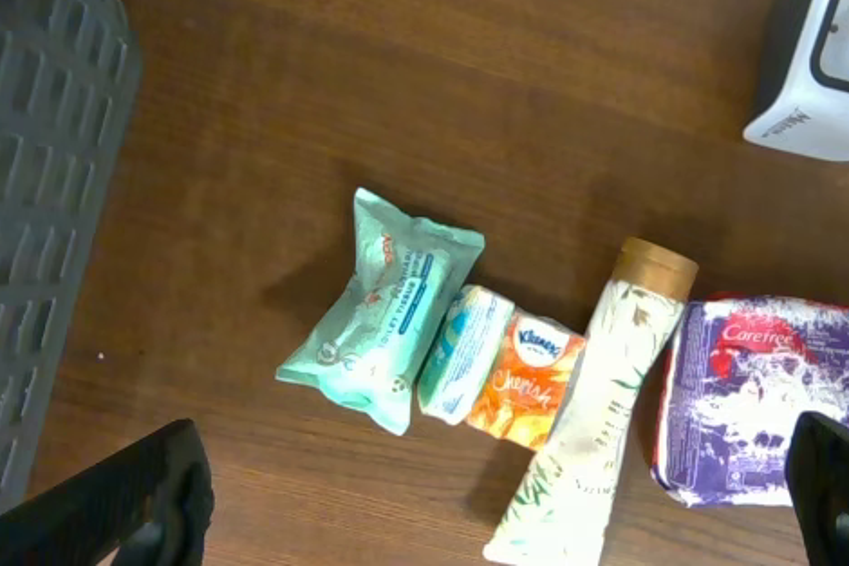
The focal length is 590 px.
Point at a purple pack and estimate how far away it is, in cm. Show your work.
Position in the image: (775, 357)
Edge pixels: (766, 503), (779, 297)
Span in pixels = √((779 − 766)² + (503 − 297)²) = 206 px
Physical span ≈ 11.9 cm
Depth = focal length × physical span ÷ span in pixels = 590 × 11.9 ÷ 206 = 34.1 cm
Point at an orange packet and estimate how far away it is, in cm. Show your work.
Position in the image: (519, 402)
Edge pixels: (502, 437), (553, 322)
Span in pixels = √((553 − 502)² + (437 − 322)²) = 126 px
Physical span ≈ 7.5 cm
Depth = focal length × physical span ÷ span in pixels = 590 × 7.5 ÷ 126 = 35.1 cm
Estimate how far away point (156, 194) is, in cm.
35.2
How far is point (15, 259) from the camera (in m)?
0.260
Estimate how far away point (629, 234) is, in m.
0.392
